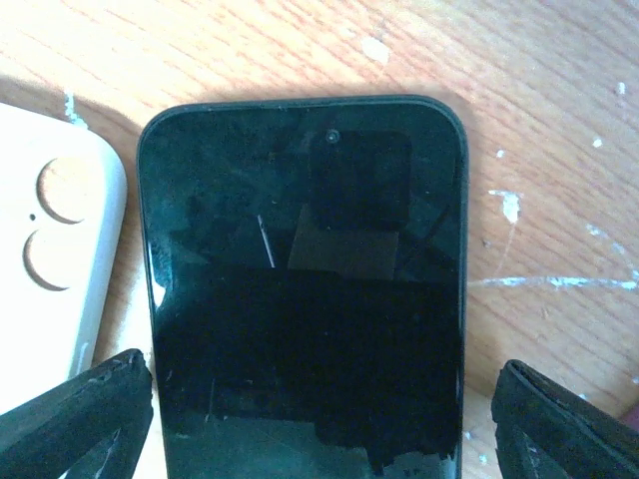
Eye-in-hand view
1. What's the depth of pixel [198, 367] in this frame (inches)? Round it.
4 in
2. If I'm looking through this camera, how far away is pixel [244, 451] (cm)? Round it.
9 cm
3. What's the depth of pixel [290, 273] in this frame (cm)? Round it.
9 cm
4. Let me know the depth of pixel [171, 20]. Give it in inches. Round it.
4 in
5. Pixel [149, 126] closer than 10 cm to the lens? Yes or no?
Yes
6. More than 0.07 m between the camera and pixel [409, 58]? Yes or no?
Yes
